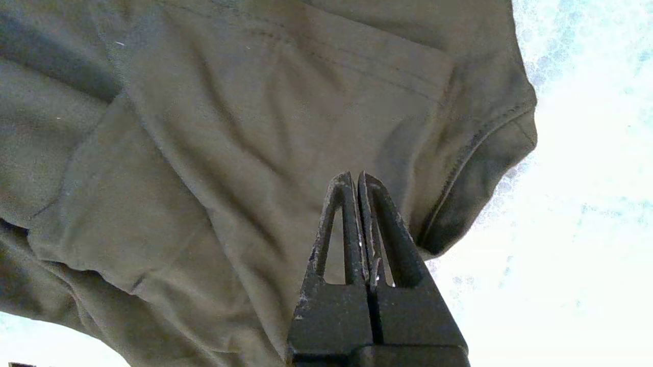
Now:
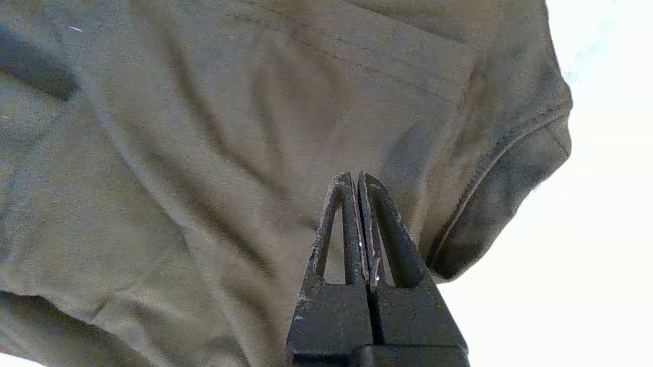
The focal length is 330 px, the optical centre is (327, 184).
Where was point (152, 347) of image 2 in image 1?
[178, 317]
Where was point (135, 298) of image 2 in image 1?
[164, 273]
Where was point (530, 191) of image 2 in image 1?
[503, 176]
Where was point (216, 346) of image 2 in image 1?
[234, 317]
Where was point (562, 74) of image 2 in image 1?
[528, 76]
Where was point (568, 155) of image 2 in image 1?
[534, 145]
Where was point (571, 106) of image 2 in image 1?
[535, 103]
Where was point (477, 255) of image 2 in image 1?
[460, 233]
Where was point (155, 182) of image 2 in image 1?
[184, 170]
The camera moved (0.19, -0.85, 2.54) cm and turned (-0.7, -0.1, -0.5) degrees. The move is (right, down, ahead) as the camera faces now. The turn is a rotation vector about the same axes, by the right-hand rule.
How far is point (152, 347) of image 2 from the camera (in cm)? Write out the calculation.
Match in image 1: (178, 317)
Lens distortion: small
With the camera's turn undone = (178, 317) rotated by (0.7, 0.1, 0.5) degrees = (178, 311)
Parallax in y = 311 − 347 = -36 px
Pixels from centre = 311 − 184 = 127 px
Depth = (focal length × move down − pixels from centre × move ahead) / parallax = (330 × (-0.85) − 127 × 2.54) / (-36) = (-280.5 − 322.58) / (-36) = -603.08 / (-36) = 16.8 cm
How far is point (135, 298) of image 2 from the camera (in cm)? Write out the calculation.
Match in image 1: (164, 273)
Lens distortion: small
With the camera's turn undone = (164, 273) rotated by (0.7, 0.1, 0.5) degrees = (164, 267)
Parallax in y = 267 − 298 = -31 px
Pixels from centre = 267 − 184 = 83 px
Depth = (focal length × move down − pixels from centre × move ahead) / parallax = (330 × (-0.85) − 83 × 2.54) / (-31) = (-280.5 − 210.82) / (-31) = -491.32 / (-31) = 15.8 cm
